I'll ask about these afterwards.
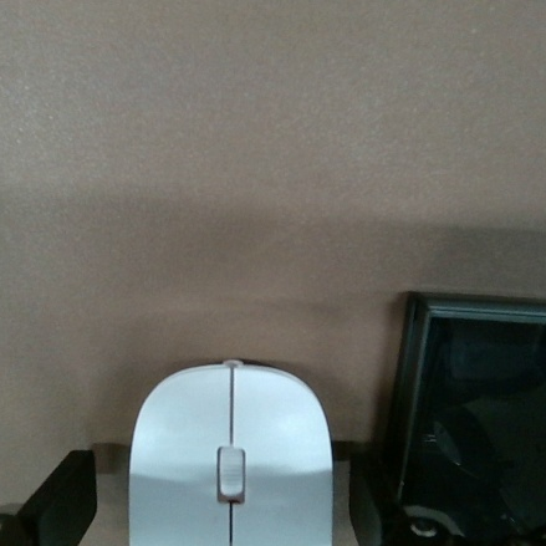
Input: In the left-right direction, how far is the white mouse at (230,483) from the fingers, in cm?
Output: Right: 0.5 centimetres
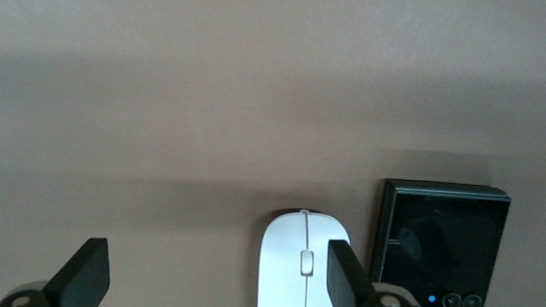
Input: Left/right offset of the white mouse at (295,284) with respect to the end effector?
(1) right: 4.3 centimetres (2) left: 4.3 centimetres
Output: 1
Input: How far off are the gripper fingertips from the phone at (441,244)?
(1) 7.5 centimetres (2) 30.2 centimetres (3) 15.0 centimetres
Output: 3
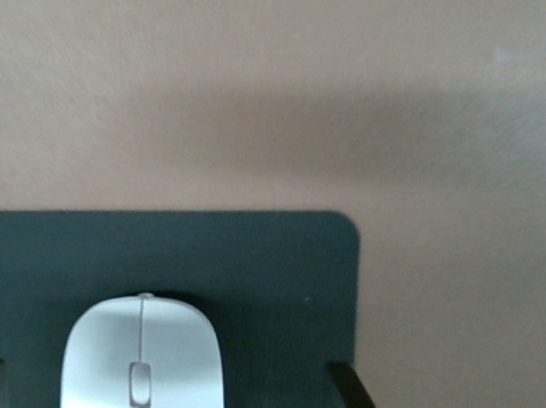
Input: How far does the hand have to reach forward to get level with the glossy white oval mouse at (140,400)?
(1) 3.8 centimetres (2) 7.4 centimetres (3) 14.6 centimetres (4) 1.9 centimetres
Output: 4
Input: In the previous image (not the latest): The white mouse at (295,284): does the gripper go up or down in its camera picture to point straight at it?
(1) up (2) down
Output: 2
